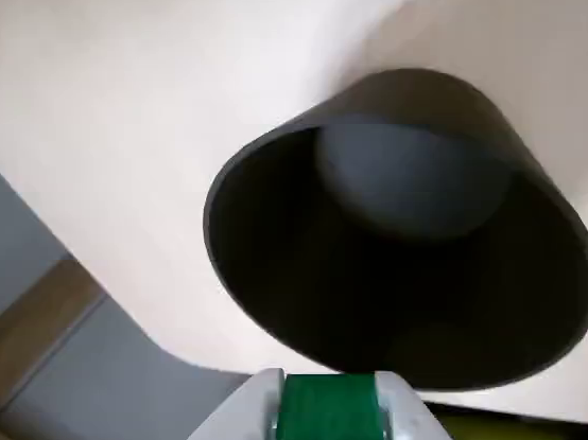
> What distance is the surface at (x=332, y=161) from the camera at? No need to be exact. Write numbers in words.
Twenty-two centimetres.
> Estimate the distance that separates the surface at (x=462, y=78) and the black bin at (x=401, y=238). No need to be exact. Write numbers in words.
Ten centimetres.
> is the black bin at (x=401, y=238) closer than 11 centimetres to the camera
Yes or no?
No.
> Out of the surface at (x=462, y=78) and the surface at (x=416, y=238), which one is the farther away?
The surface at (x=416, y=238).
